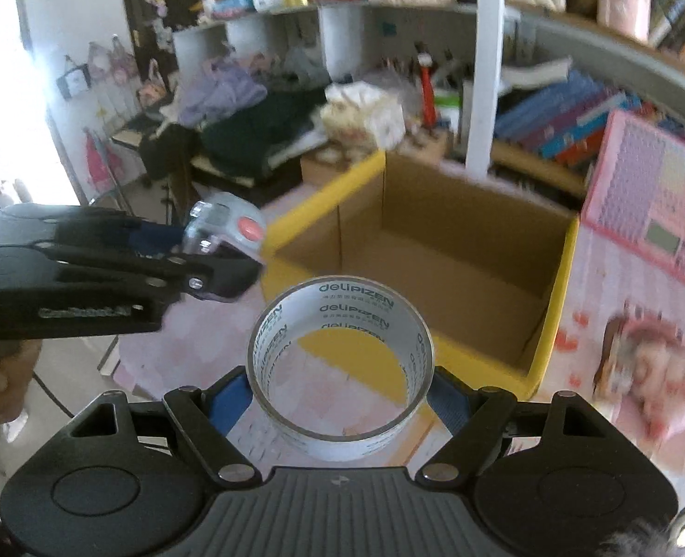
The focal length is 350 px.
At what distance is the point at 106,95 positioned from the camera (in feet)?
5.609

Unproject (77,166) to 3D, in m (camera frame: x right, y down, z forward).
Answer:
(-1.827, -0.799, 1.789)

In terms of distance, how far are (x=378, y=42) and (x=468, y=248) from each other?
76.8 centimetres

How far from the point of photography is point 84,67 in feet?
4.795

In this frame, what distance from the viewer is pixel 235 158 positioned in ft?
1.872

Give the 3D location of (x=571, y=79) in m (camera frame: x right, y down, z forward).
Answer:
(0.405, -0.355, 0.437)

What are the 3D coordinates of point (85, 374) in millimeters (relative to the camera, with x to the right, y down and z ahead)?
(-1104, 401, 1146)

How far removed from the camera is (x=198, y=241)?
17.7cm

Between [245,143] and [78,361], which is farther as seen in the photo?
[78,361]

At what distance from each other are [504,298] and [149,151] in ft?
2.477

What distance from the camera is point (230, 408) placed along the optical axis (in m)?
0.107

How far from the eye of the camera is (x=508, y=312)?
0.357 meters

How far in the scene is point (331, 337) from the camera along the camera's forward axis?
0.289m

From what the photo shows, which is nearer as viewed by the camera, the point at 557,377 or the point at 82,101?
the point at 557,377

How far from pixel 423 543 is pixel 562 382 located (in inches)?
13.38

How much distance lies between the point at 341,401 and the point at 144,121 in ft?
3.805

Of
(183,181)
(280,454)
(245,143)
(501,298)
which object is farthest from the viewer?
(183,181)

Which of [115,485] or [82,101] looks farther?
[82,101]

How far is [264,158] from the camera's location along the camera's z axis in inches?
21.64

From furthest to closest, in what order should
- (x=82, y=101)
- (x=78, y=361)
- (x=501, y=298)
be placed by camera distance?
1. (x=82, y=101)
2. (x=78, y=361)
3. (x=501, y=298)

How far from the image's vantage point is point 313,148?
1.914 ft

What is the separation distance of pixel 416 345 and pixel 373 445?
43 mm

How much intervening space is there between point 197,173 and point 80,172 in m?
1.962
